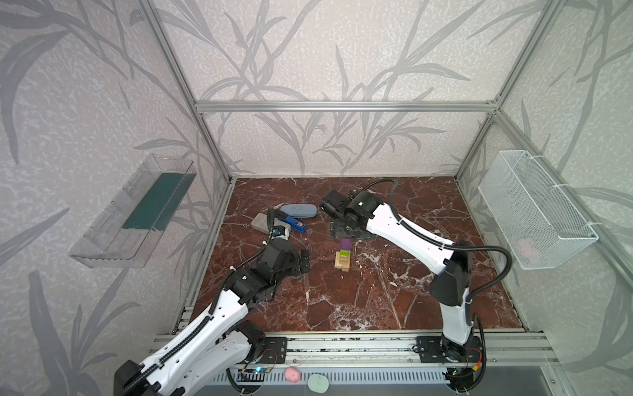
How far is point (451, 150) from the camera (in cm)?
117.5
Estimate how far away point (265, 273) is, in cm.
57.4
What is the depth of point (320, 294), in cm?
86.7
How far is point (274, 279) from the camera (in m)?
0.59
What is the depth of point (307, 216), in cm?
107.3
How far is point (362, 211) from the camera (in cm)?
54.5
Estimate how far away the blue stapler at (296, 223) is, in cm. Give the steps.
True size ≈ 10.3 cm
Endpoints: (287, 214), (304, 232)
Apparent size = sqrt((304 - 287)^2 + (232 - 214)^2) = 25 px
Focal length ≈ 240 px
Distance from the camera = focal length * true size / apparent size = 240 * 10.3 / 25 = 98.9 cm
